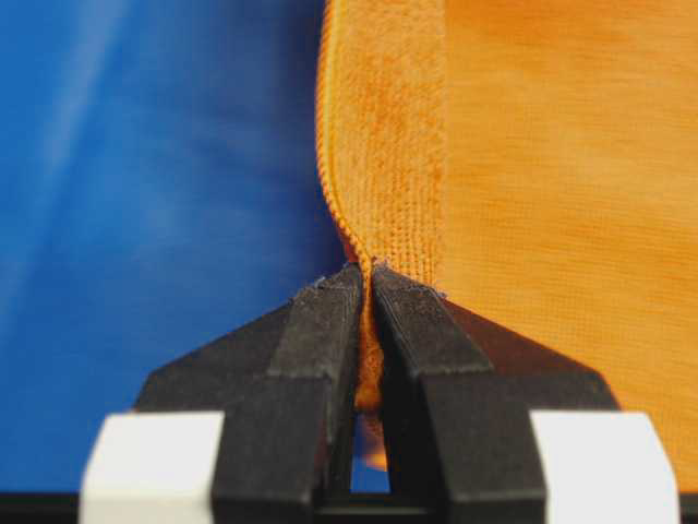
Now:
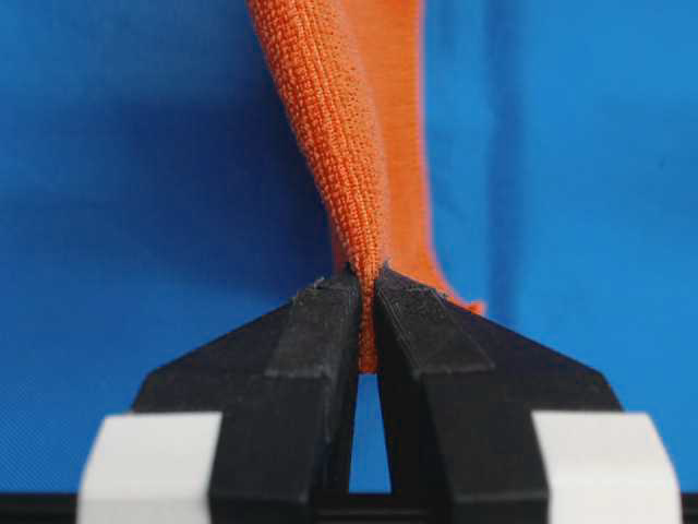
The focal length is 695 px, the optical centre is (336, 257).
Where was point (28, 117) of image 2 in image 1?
[278, 182]
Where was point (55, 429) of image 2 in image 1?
out of view
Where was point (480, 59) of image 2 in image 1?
out of view
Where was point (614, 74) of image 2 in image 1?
out of view
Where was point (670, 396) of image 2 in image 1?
out of view
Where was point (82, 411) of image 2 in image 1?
out of view
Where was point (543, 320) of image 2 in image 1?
out of view
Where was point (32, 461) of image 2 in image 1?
out of view
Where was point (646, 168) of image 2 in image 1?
out of view
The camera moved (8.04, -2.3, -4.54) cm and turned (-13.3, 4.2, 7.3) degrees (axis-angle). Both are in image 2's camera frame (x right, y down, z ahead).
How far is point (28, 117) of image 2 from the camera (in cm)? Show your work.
Same point in image 1: (278, 182)
Lens distortion: small
Corrected for the turn = (278, 182) rotated by (13.3, -4.2, -7.3) degrees = (201, 22)
Shift in x = 201 − 28 = 173 px
Pixels from centre = 201 − 336 = -135 px
Depth = (focal length × move right − pixels from centre × move ahead) ÷ shift = (695 × 8.04 − (-135) × (-4.54)) ÷ 173 = (5587.8 − 612.9) ÷ 173 = 4974.9 ÷ 173 = 28.8 cm
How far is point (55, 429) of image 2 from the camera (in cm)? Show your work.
Same point in image 1: out of view, so can't triangulate
Depth by eye ≈ 27.8 cm
